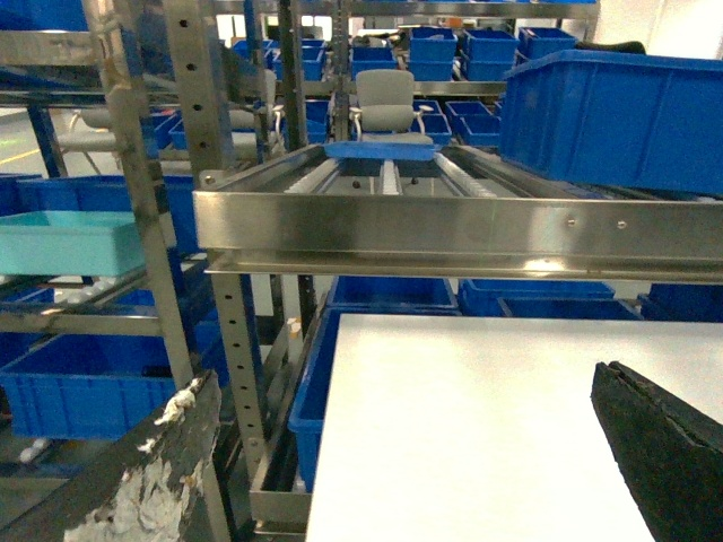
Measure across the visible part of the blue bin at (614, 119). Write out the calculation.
Physical size ~ 17.1 cm
Endpoints: (610, 183), (620, 55)
Size in the image = sqrt((620 - 610)**2 + (183 - 55)**2) = 128 px
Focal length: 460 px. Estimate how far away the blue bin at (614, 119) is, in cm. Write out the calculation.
Depth = focal length * physical size / size in the image = 460 * 17.1 / 128 = 61.5 cm
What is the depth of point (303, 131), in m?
1.230
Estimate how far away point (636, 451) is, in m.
0.088
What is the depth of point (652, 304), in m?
1.151
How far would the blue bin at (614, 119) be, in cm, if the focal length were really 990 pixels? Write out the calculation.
Depth = focal length * physical size / size in the image = 990 * 17.1 / 128 = 132.3 cm
